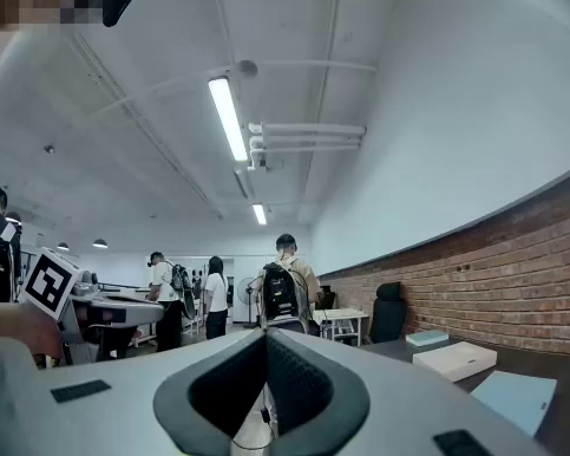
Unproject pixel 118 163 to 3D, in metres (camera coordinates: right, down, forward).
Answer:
(-3.237, -1.359, 2.603)

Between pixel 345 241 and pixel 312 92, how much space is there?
2.072 meters

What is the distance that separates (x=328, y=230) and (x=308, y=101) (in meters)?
2.424

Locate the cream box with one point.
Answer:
(454, 358)

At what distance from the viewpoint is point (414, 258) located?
1.341 m

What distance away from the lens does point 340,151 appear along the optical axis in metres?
2.686

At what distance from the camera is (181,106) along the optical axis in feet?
6.412

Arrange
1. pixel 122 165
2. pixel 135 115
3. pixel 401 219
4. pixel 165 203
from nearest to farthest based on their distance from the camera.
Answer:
pixel 401 219 < pixel 135 115 < pixel 122 165 < pixel 165 203

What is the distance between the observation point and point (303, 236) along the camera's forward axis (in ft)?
17.483

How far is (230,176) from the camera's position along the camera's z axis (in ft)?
11.790

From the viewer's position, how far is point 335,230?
3.170m

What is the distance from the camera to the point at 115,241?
432.7cm

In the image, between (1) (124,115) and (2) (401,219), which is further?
(1) (124,115)

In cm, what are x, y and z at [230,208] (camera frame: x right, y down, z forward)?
(-154.3, -57.2, 494.1)

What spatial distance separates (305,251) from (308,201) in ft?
5.261

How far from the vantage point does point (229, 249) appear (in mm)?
4906

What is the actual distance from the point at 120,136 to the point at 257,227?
3.998m

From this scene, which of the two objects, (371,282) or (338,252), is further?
(338,252)
